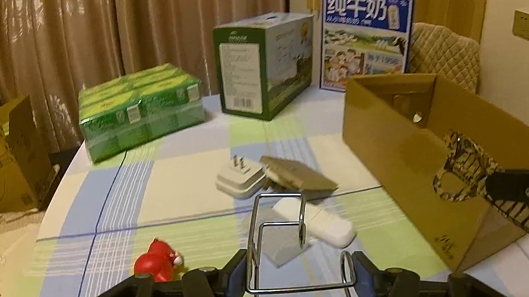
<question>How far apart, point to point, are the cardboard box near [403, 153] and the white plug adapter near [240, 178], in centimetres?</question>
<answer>About 22.9 centimetres apart.</answer>
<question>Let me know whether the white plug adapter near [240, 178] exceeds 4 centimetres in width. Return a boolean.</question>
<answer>true</answer>
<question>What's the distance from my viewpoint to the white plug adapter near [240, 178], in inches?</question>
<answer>Somewhere near 16.6 inches.</answer>
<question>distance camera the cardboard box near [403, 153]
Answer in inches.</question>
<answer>About 14.6 inches from the camera.</answer>
